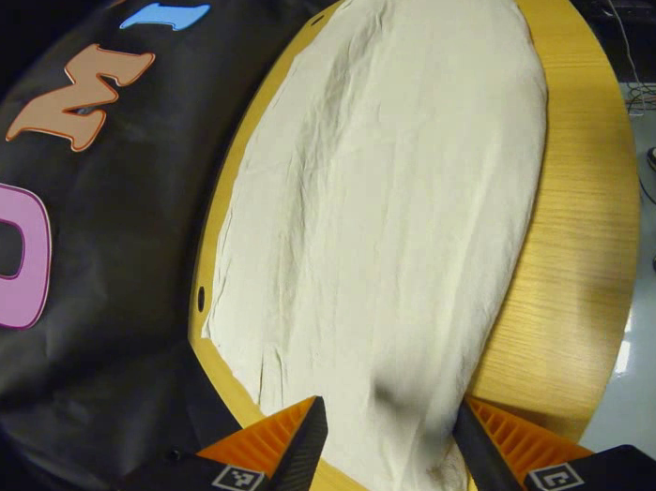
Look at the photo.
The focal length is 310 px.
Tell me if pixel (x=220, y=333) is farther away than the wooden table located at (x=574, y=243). yes
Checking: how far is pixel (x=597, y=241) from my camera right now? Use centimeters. 8.0 cm
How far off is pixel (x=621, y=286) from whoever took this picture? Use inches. 2.7 in
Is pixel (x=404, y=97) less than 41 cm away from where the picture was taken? yes
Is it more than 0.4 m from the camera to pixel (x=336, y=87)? no
